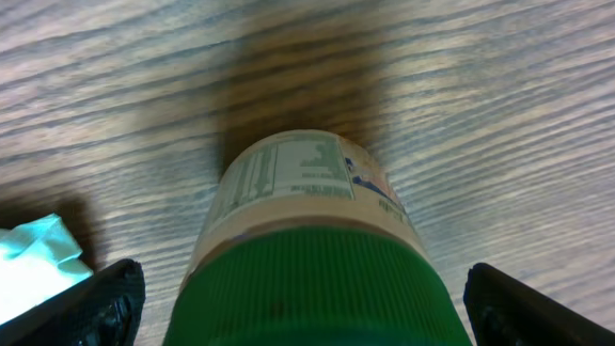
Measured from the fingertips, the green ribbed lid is 0.034 meters away.
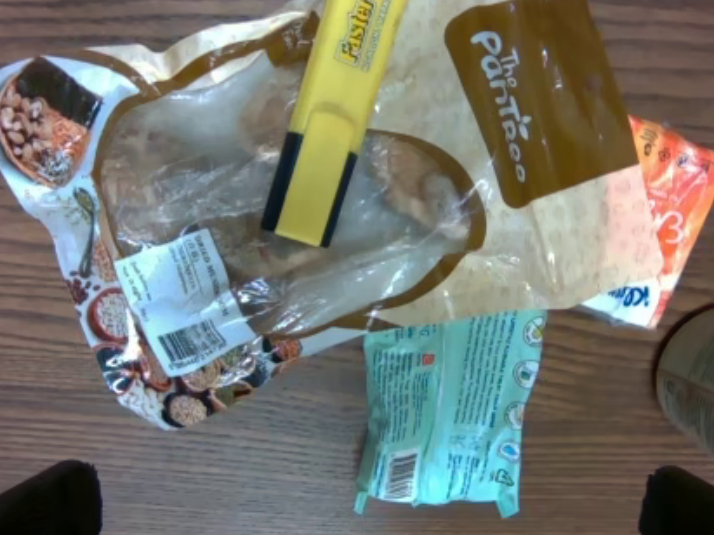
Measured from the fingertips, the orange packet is 0.189 meters away.
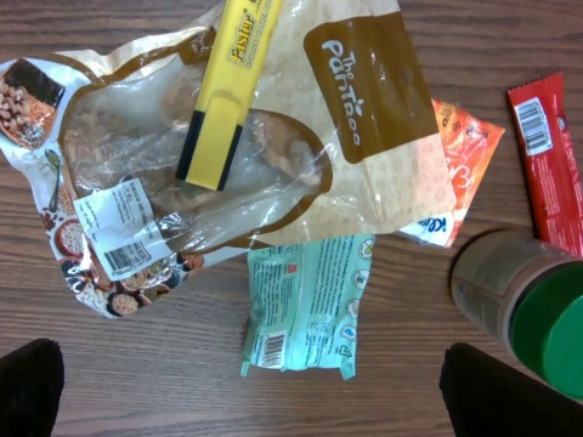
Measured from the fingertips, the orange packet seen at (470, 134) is 0.189 meters away.
